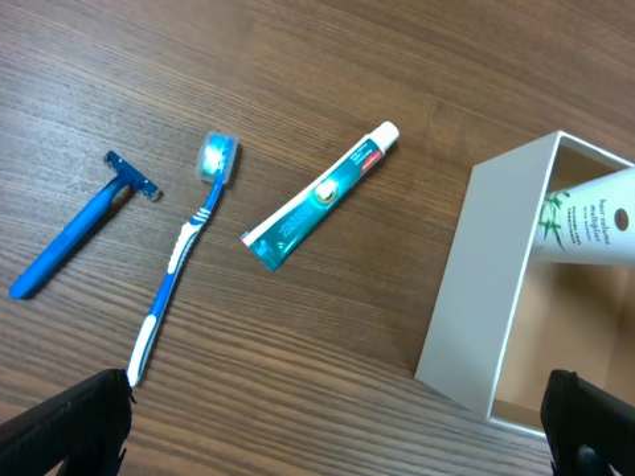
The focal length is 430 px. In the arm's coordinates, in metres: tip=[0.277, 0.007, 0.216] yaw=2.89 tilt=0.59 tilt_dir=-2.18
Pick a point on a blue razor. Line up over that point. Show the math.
Blue razor: pixel (131, 179)
Going straight down, the gripper lands at: (267, 312)
Gap right in the image ≈ -0.094 m
Gap up in the image ≈ 0.092 m
Image right, in the arm's axes = (cos(yaw), sin(yaw)) = (cos(2.89), sin(2.89)) = (-0.969, 0.249)
Image up, in the arm's axes = (-sin(yaw), cos(yaw)) = (-0.249, -0.969)
Move = gap right · image right + gap up · image up = -0.094 · (-0.969, 0.249) + 0.092 · (-0.249, -0.969) = (0.068, -0.113) m
New position = tip + move = (0.277, 0.007) + (0.068, -0.113) = (0.345, -0.106) m
Distance to move = √(0.068² + (-0.113)²) = 0.132 m
Lined up to begin with (within 0.02 m)? 0.132 ≥ 0.02, so no
